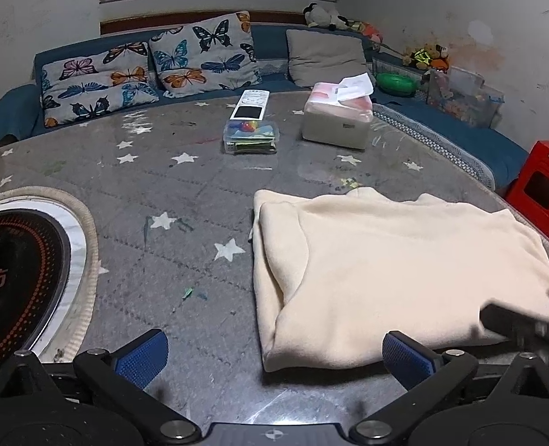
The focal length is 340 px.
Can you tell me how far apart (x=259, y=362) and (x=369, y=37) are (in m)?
2.663

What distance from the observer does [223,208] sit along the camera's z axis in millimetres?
290

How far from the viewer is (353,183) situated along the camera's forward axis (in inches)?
13.51

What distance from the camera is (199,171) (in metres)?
0.341

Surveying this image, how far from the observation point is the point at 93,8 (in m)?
1.429

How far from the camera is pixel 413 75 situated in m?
1.918

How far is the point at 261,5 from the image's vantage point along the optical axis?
7.316 feet

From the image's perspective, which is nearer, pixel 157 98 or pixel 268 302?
pixel 268 302

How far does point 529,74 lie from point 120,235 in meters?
2.119

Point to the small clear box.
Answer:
[250,137]

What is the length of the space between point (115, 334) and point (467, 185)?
40.9 cm

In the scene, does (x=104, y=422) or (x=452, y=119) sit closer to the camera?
(x=104, y=422)

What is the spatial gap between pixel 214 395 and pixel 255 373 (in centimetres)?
2.6

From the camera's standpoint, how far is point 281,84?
6.234 feet

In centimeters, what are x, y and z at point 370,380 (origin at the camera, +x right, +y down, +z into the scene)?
(5.4, 8.8, 16.9)

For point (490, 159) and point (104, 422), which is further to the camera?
point (490, 159)

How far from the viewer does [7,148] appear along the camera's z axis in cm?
39.9

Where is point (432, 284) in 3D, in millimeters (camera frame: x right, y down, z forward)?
(102, 38, 197)

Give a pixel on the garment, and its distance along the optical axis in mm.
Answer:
[387,277], 200 mm
